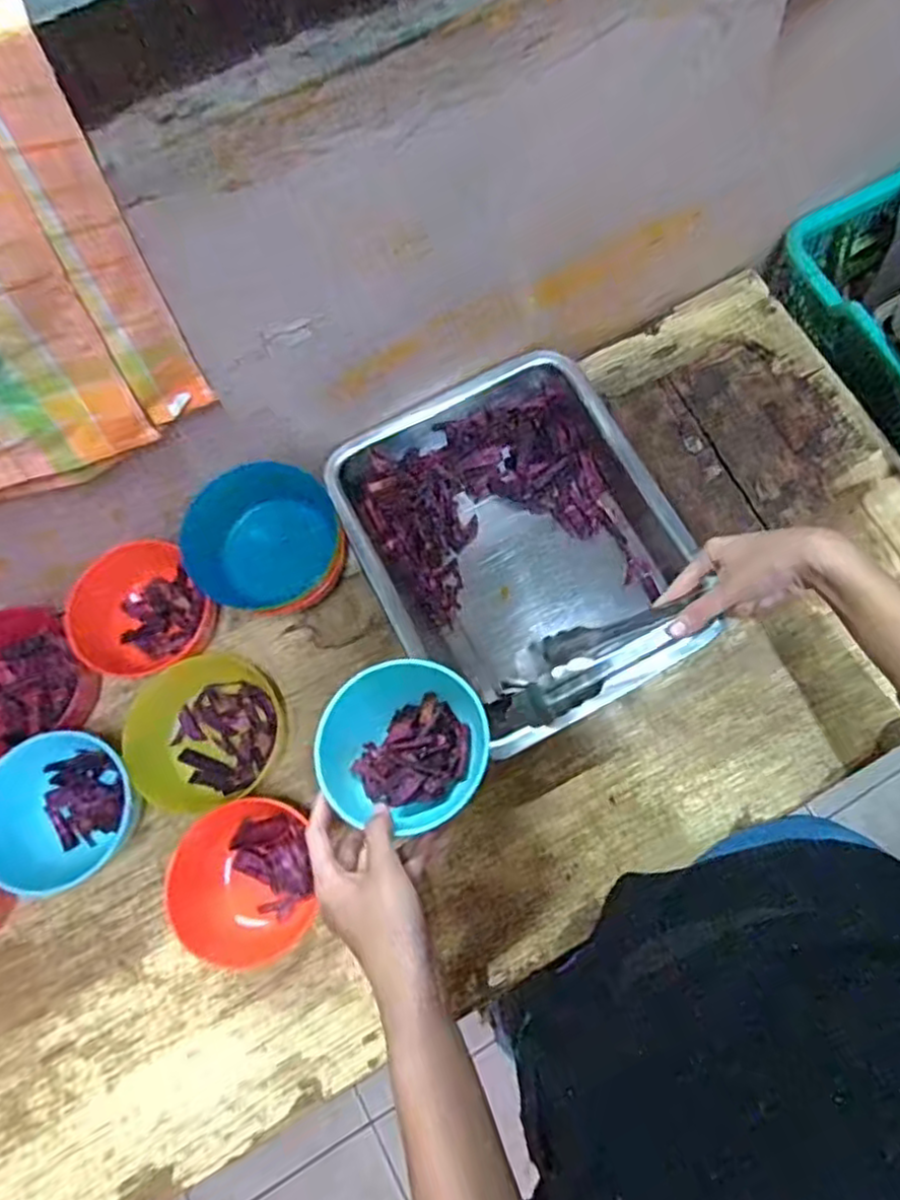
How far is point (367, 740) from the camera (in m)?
0.460
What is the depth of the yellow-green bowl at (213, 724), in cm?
55.3
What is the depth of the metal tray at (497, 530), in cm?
59.2
